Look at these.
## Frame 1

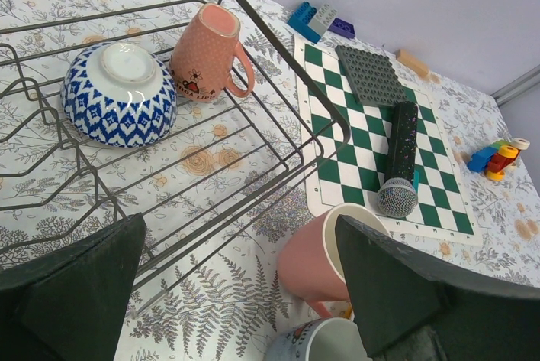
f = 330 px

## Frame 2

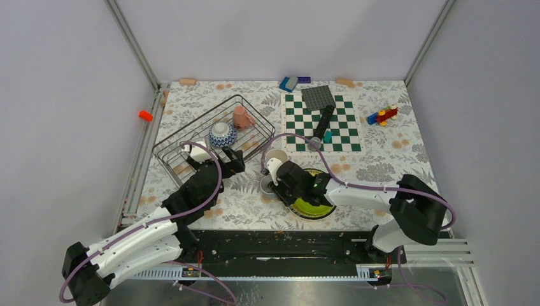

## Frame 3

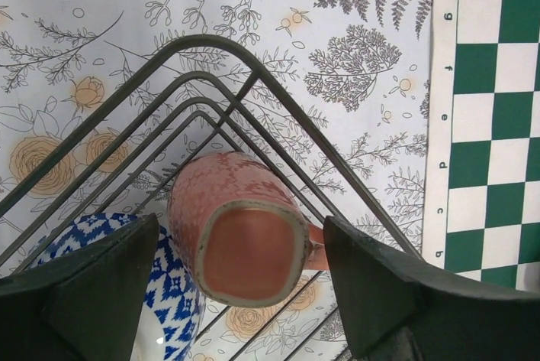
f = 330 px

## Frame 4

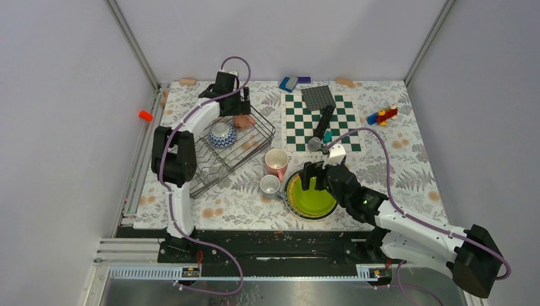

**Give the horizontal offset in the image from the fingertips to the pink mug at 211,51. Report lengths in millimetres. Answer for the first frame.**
Left: 29 mm.

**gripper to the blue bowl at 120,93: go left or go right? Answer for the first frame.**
Left.

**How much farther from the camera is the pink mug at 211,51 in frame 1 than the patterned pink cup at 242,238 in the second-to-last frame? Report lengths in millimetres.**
208 mm.

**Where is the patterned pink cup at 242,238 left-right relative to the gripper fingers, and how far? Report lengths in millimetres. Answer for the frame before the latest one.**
Right: 2 mm.

